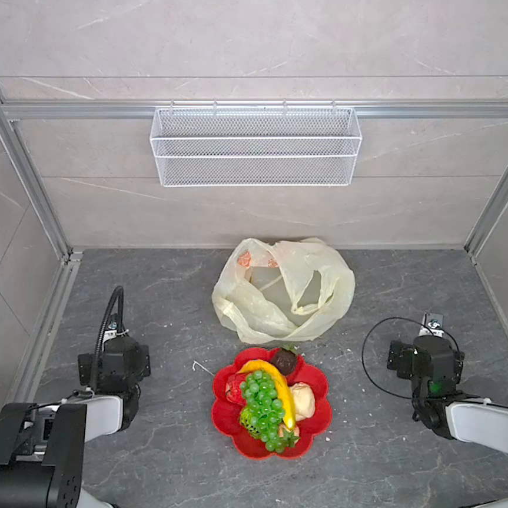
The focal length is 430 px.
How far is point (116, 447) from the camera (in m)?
0.876
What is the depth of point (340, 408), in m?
0.931
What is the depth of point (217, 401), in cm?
88.5
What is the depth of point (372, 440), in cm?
88.5
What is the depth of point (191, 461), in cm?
85.7
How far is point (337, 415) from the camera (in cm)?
92.1
